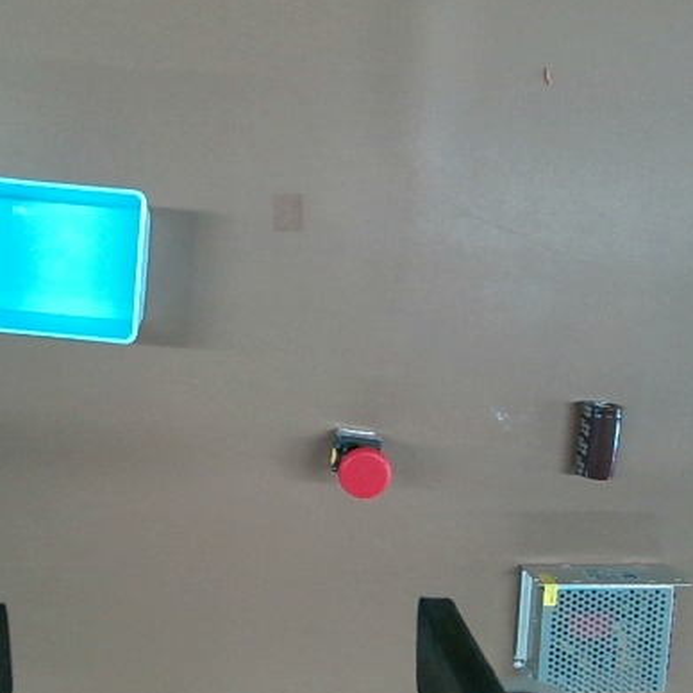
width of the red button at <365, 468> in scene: 4.0 cm
